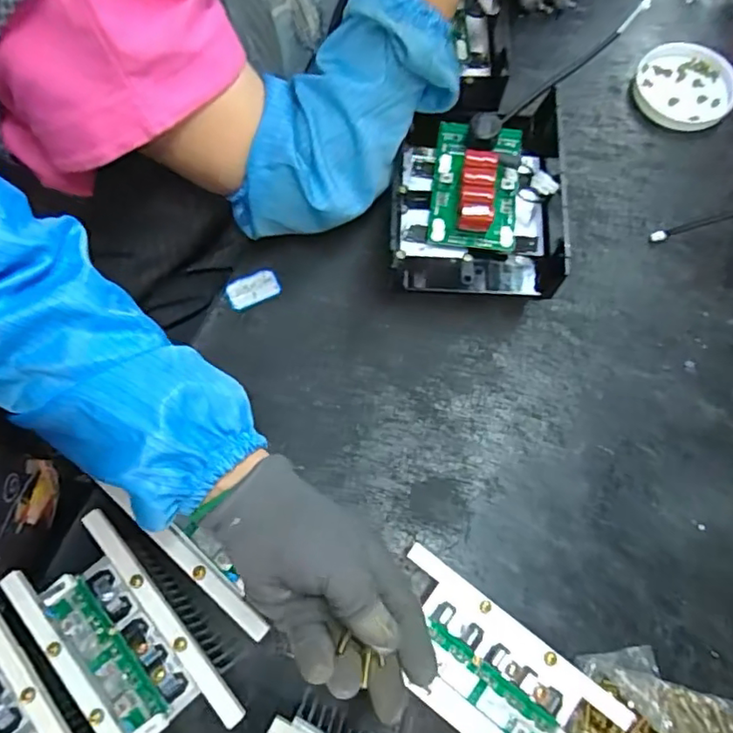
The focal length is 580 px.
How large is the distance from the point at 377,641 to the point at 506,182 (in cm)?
37.9

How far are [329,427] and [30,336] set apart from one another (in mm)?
256

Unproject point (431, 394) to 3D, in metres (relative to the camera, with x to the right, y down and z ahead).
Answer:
(0.058, 0.025, 0.517)

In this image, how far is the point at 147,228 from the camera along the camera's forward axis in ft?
1.87

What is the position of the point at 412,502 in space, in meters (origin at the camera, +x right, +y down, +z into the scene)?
(0.038, 0.113, 0.485)

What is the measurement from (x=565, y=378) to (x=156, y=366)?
35.6cm

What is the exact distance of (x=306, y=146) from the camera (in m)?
0.45

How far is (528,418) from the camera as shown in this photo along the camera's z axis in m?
0.51

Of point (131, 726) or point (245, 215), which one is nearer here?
point (131, 726)

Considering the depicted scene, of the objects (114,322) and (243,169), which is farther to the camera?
(243,169)

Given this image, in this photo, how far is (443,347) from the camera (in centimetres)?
52.9

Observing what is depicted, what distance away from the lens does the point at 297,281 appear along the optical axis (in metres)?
0.56

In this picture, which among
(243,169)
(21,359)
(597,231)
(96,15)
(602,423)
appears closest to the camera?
(21,359)

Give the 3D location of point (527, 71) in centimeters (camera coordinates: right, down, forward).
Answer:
(17.9, -32.8, 65.8)

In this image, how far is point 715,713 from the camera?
41.3 cm

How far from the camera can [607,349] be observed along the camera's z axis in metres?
0.53

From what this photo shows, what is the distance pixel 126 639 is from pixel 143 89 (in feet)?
1.22

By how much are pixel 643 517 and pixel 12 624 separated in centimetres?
48.9

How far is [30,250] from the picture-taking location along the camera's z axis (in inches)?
11.33

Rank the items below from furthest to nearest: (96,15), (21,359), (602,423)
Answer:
(602,423)
(96,15)
(21,359)

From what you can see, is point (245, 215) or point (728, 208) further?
point (728, 208)

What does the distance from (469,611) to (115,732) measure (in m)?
0.25

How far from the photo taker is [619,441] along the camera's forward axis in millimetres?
503
